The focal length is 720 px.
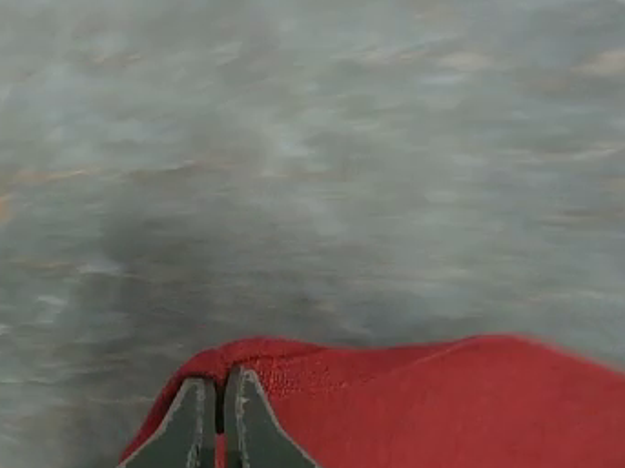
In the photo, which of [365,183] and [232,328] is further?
[365,183]

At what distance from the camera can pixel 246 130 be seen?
1.226 ft

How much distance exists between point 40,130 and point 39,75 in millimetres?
27

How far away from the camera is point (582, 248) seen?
461 millimetres

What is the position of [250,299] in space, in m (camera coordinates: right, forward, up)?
(-0.031, 0.356, -0.033)

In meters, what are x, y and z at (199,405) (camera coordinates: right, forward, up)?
(-0.020, 0.122, -0.030)

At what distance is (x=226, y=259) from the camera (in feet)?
1.163

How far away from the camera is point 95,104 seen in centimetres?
34.0

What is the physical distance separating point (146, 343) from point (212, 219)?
70 millimetres

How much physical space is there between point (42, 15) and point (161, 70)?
61mm

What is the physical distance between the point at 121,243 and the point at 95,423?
0.085 meters

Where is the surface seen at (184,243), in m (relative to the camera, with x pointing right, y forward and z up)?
(-0.063, 0.346, -0.005)

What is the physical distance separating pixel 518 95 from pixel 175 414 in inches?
15.36

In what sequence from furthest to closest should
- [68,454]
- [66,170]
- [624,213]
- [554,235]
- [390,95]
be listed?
[624,213] > [554,235] > [390,95] > [66,170] > [68,454]

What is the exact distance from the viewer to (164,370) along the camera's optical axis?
33.0 cm

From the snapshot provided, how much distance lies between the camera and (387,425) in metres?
0.335

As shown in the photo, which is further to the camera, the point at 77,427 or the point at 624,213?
the point at 624,213

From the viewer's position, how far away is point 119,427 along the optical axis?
31.4 cm

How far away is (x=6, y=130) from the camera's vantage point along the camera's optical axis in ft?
1.046

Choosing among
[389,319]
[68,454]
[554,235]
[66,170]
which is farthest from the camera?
[554,235]

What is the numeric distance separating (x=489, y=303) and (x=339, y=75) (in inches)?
6.06

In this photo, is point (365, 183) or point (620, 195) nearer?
point (365, 183)

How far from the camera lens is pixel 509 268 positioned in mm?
432
